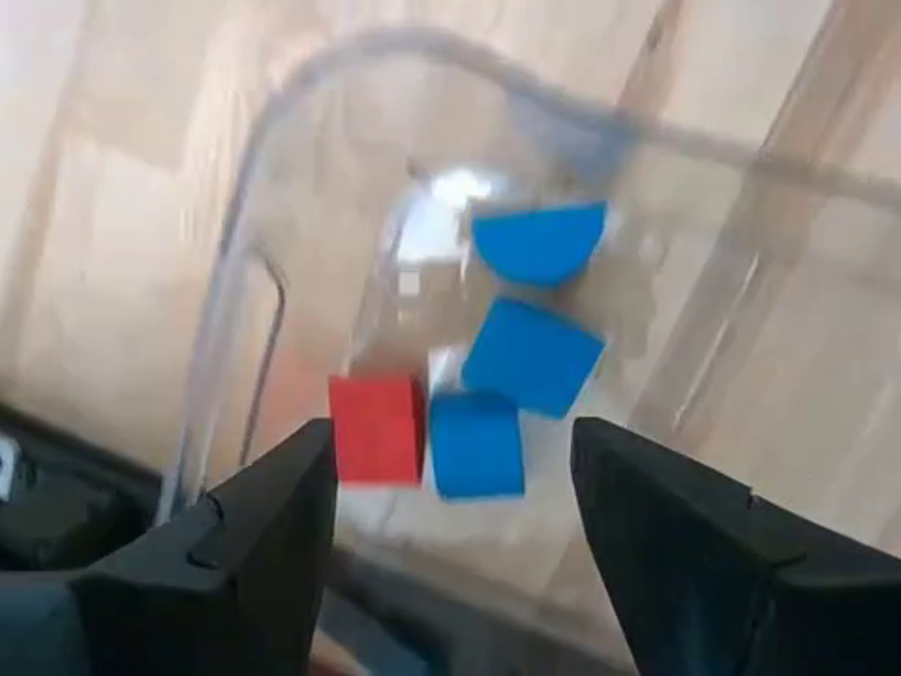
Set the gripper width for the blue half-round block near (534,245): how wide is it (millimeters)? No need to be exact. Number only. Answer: 22
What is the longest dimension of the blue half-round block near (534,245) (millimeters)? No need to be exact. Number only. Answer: 34
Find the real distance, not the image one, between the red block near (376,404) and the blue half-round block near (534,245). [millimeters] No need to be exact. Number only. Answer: 72
